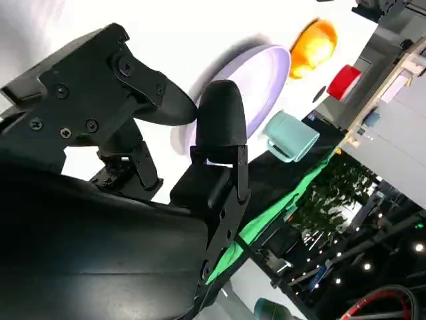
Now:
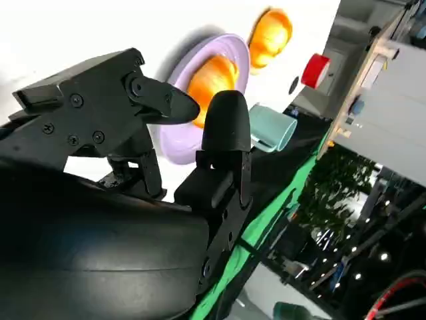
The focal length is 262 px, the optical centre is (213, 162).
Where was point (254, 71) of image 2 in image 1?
[289, 81]
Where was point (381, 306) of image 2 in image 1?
[354, 312]
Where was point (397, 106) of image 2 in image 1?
[412, 124]
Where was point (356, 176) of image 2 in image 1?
[355, 185]
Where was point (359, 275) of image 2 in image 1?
[340, 279]
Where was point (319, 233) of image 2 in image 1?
[308, 234]
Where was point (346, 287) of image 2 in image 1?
[325, 290]
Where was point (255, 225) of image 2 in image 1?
[253, 224]
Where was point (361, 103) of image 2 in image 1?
[377, 115]
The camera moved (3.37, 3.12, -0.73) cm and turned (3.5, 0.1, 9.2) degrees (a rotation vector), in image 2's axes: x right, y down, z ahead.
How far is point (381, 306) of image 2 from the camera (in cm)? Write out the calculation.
Same point in image 1: (354, 312)
Lens distortion: small
With the camera's turn undone = (354, 312) rotated by (-3.5, -0.1, -9.2) degrees = (383, 308)
Shift in x = 383 - 381 = 2 px, too small to triangulate
Estimated depth: about 468.6 cm
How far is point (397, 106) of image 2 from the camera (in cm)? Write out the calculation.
Same point in image 1: (412, 124)
Lens distortion: small
With the camera's turn undone = (412, 124) rotated by (-3.5, -0.1, -9.2) degrees = (402, 109)
Shift in x = 402 - 397 = 5 px, too small to triangulate
Estimated depth: about 209.3 cm
